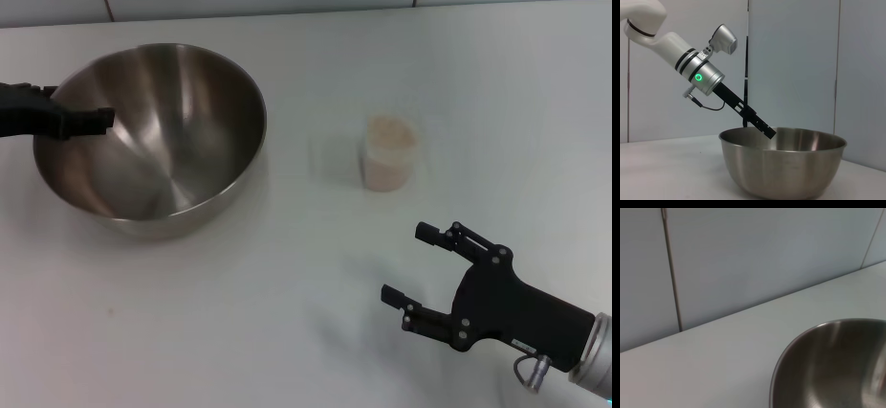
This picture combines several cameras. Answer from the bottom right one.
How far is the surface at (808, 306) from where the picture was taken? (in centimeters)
Looks like 42.8 cm.
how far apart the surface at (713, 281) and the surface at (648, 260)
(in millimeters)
I get 92 mm.
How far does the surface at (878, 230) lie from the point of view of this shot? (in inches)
The surface at (878, 230) sits about 19.4 in away.
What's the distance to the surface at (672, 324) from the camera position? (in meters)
Looks like 0.362 m.
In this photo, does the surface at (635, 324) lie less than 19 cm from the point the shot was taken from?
Nope.
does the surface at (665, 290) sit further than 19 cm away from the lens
Yep.
